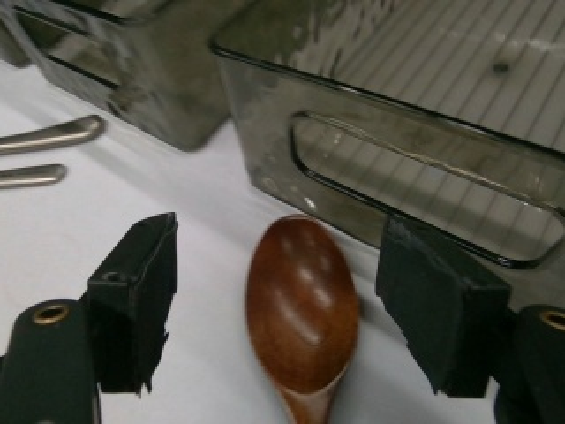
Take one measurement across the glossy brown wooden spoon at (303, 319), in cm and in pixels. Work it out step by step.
True span ≈ 4.1 cm
Edge pixels: (246, 319), (359, 319)
Span in pixels = 359 − 246 = 113 px
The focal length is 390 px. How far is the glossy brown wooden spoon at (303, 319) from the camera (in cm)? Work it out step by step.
Depth = focal length × true span ÷ span in pixels = 390 × 4.1 ÷ 113 = 14.2 cm
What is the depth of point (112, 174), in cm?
21.2
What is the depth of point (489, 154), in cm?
9.3
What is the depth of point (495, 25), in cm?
21.8
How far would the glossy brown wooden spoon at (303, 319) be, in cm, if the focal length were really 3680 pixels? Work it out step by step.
Depth = focal length × true span ÷ span in pixels = 3680 × 4.1 ÷ 113 = 133.5 cm
